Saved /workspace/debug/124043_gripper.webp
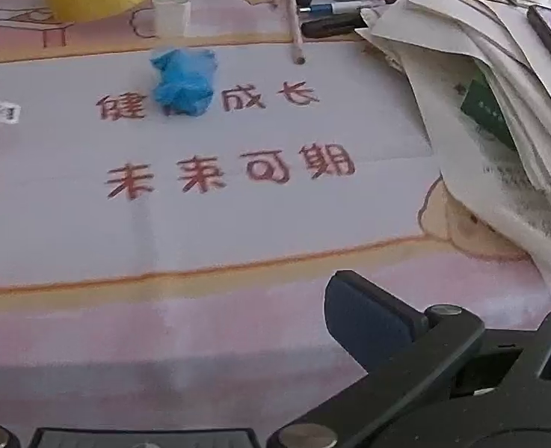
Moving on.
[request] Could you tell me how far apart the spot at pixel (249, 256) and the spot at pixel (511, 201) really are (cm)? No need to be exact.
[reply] 15 cm
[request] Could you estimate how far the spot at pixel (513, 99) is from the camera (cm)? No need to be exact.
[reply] 31 cm
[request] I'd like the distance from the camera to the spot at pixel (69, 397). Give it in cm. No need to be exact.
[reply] 20 cm
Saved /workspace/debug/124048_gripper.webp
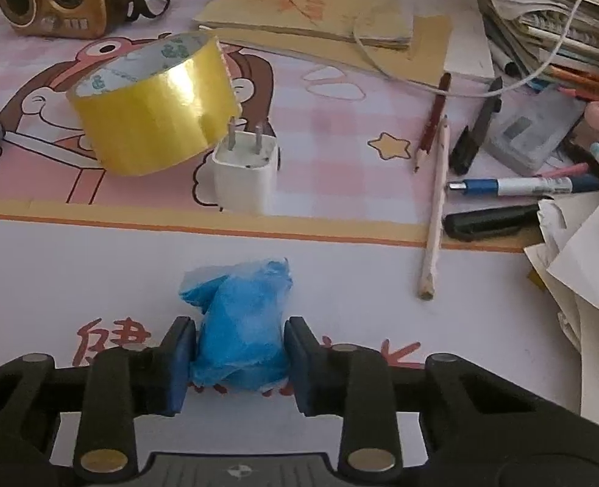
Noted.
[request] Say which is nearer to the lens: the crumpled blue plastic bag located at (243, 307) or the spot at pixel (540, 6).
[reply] the crumpled blue plastic bag located at (243, 307)
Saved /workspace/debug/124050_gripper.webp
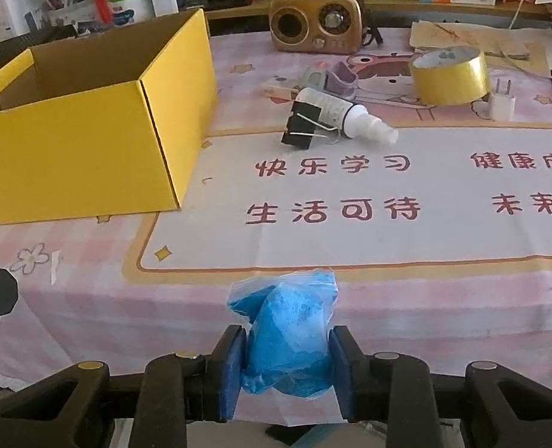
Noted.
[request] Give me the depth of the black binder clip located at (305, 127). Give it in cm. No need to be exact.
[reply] 40 cm
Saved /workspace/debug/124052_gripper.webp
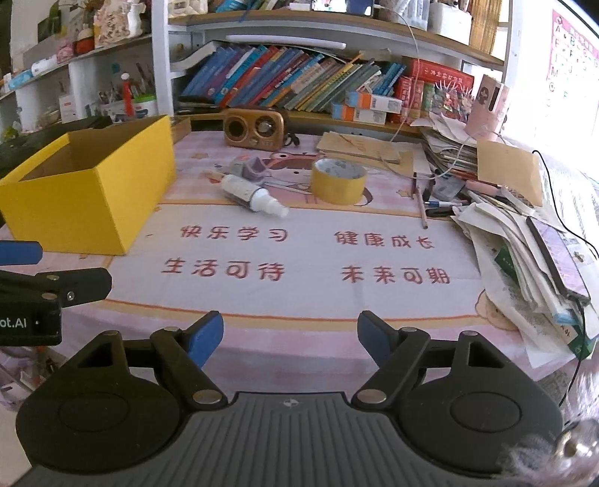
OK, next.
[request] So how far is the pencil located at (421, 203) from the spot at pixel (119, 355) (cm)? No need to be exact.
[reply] 45 cm
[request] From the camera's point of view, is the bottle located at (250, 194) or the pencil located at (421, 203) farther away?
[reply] the pencil
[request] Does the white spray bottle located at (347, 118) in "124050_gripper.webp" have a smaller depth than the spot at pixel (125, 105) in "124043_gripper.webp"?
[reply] no
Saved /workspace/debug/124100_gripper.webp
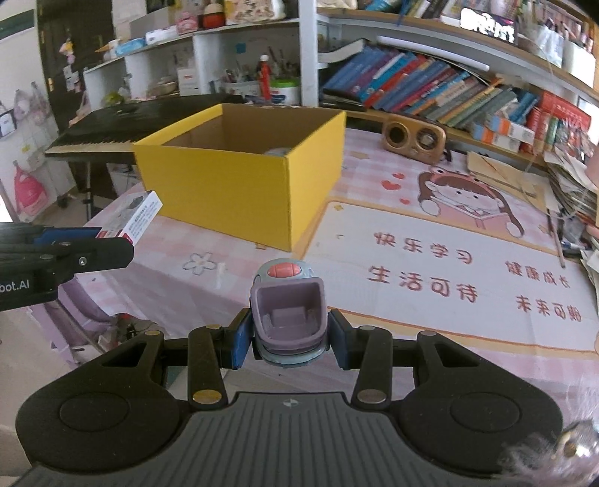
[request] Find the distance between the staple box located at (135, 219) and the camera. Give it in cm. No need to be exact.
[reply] 17 cm
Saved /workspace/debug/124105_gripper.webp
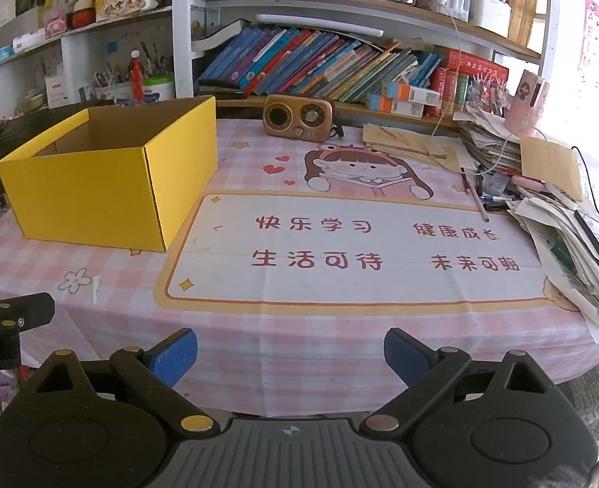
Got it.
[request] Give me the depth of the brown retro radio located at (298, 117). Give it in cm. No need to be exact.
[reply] 57 cm
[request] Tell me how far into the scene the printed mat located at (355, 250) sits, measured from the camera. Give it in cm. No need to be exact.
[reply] 34 cm
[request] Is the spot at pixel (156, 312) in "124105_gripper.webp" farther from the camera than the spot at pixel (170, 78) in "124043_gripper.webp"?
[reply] no
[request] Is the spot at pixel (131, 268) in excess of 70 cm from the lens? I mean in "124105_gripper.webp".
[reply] no
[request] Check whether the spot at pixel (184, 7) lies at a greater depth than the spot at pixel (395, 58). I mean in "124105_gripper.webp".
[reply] no
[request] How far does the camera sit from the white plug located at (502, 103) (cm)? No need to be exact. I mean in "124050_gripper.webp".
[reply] 41 cm
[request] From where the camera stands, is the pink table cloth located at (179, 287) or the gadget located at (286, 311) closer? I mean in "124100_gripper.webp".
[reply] the gadget
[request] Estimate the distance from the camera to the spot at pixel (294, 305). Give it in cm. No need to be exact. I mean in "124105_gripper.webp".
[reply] 27 cm
